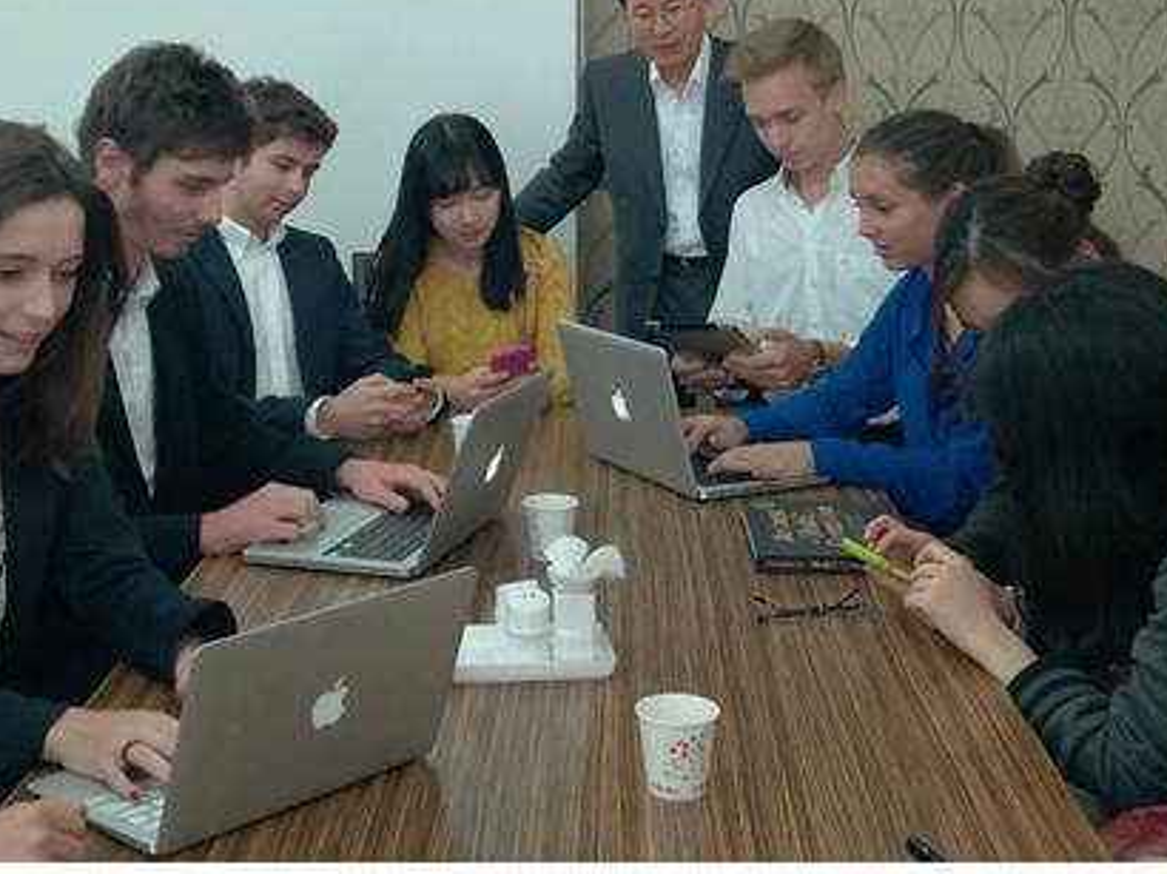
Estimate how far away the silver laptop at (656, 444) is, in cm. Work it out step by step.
Endpoints: (561, 323), (768, 493)
Real span ≈ 39.1 cm
Span in pixels = √((768 − 561)² + (493 − 323)²) = 268 px
Focal length ≈ 1650 px
Distance from the camera = focal length × real span / span in pixels = 1650 × 39.1 / 268 = 240.7 cm
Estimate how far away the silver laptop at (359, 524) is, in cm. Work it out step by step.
Endpoints: (247, 561), (548, 375)
Real span ≈ 45.0 cm
Span in pixels = √((548 − 247)² + (561 − 375)²) = 354 px
Distance from the camera = focal length × real span / span in pixels = 1650 × 45.0 / 354 = 209.7 cm
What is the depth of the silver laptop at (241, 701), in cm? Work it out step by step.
Endpoints: (30, 791), (466, 622)
Real span ≈ 37.6 cm
Span in pixels = √((466 − 30)² + (791 − 622)²) = 468 px
Distance from the camera = focal length × real span / span in pixels = 1650 × 37.6 / 468 = 132.6 cm
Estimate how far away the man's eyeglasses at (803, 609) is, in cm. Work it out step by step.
Endpoints: (754, 610), (868, 602)
Real span ≈ 13.0 cm
Span in pixels = √((868 − 754)² + (610 − 602)²) = 114 px
Distance from the camera = focal length × real span / span in pixels = 1650 × 13.0 / 114 = 188.2 cm
